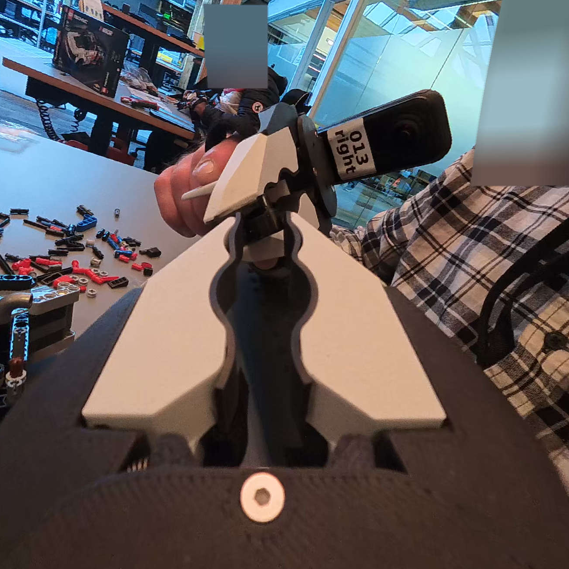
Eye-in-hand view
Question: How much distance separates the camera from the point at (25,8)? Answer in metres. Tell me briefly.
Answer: Close to 4.23 m.

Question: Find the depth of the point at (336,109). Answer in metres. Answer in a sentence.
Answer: The camera is 3.96 m from the point at (336,109).

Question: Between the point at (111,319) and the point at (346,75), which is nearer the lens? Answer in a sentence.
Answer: The point at (111,319) sits closer.

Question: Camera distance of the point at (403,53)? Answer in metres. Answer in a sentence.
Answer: It's 3.24 m away.

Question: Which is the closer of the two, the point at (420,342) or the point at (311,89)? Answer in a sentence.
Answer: Pretty sure it's the point at (420,342).

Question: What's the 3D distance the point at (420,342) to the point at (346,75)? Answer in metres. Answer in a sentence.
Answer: It's about 4.43 m.

